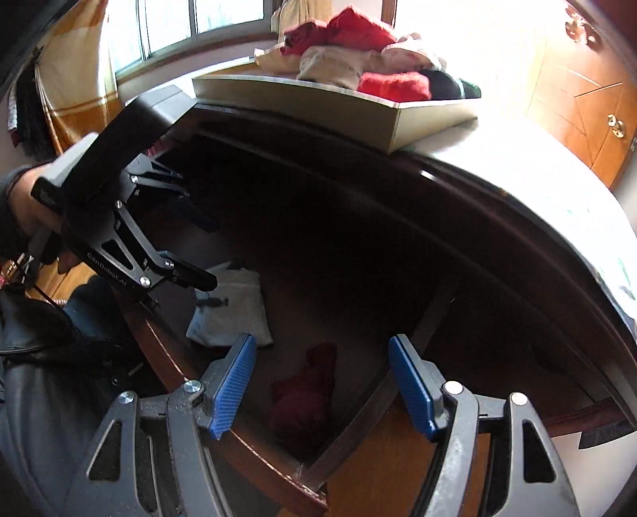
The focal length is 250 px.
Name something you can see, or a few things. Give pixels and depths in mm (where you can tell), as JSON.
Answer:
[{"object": "red underwear", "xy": [302, 397]}, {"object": "cream tray", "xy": [358, 107], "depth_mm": 129}]

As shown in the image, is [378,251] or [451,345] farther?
[378,251]

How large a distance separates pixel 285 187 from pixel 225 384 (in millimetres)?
320

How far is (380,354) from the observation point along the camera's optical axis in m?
0.223

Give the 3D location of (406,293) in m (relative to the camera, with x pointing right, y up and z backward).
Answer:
(0.095, -0.022, -0.258)

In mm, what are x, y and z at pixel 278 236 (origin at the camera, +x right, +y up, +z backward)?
(-52, 47, -302)

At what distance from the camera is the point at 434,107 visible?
13.4cm

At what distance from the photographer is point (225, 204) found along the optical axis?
333 millimetres

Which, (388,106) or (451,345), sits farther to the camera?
(451,345)

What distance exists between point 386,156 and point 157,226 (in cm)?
33.4

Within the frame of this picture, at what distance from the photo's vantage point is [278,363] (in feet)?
0.712

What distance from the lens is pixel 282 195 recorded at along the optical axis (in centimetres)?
34.0

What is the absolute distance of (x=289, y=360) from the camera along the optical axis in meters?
0.219

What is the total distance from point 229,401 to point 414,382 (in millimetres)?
70

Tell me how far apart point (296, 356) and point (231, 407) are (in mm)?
146

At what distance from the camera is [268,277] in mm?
270

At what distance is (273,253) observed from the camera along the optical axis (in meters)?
0.287

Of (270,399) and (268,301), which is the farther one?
(268,301)
